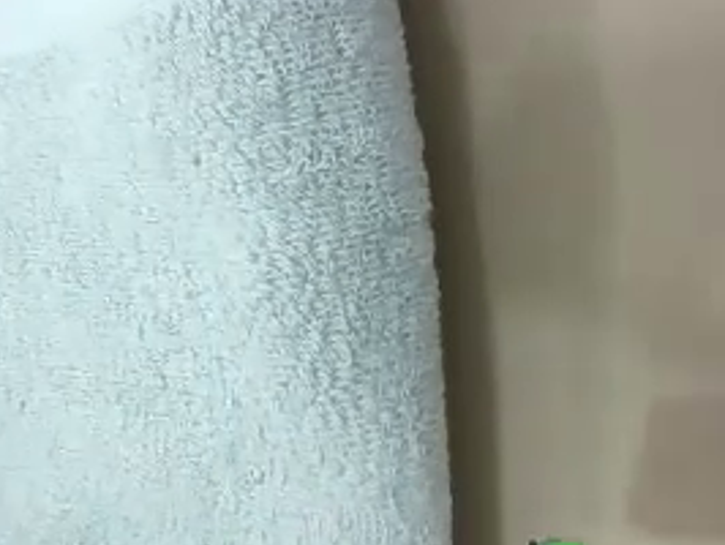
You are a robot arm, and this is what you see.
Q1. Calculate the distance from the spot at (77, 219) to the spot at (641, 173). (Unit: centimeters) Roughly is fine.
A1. Just about 13 centimeters.

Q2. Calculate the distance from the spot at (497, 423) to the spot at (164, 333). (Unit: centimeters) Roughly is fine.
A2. Just about 7 centimeters.

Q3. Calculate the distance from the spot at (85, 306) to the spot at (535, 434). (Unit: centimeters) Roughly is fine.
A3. Just about 11 centimeters.

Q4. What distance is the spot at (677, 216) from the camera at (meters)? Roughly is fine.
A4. The camera is 0.16 meters from the spot at (677, 216).

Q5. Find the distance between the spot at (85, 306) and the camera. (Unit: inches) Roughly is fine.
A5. Its depth is about 9 inches.

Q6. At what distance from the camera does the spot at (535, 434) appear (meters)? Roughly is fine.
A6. Estimated at 0.18 meters.

